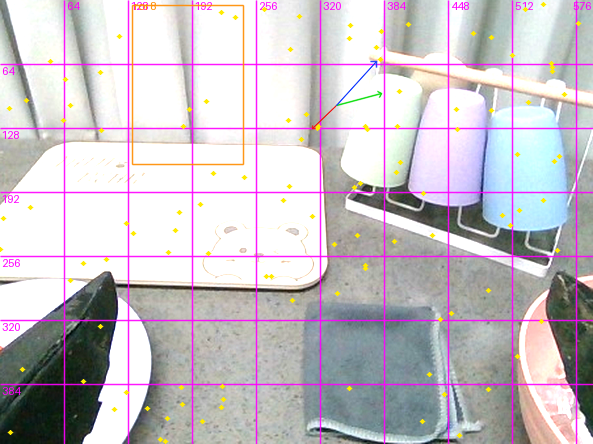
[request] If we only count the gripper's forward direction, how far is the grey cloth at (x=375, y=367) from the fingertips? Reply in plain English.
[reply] 8.4 in from the fingertips.
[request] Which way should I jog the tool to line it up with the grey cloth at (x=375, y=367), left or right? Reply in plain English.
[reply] Right for the grey cloth at (x=375, y=367).
